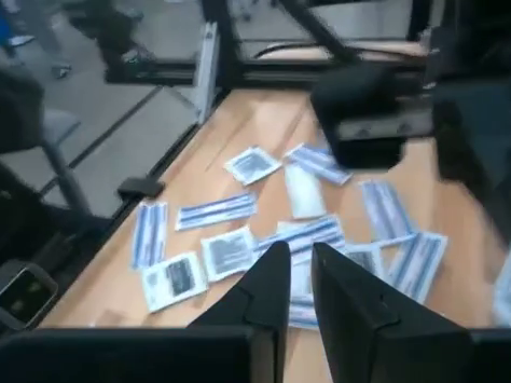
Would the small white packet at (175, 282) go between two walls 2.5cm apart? No.
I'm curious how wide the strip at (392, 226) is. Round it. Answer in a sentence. From the image, the width of the strip at (392, 226) is estimated at 4cm.
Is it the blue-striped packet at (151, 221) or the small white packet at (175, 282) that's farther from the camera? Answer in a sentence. Between the blue-striped packet at (151, 221) and the small white packet at (175, 282), the more distant from the lens is the blue-striped packet.
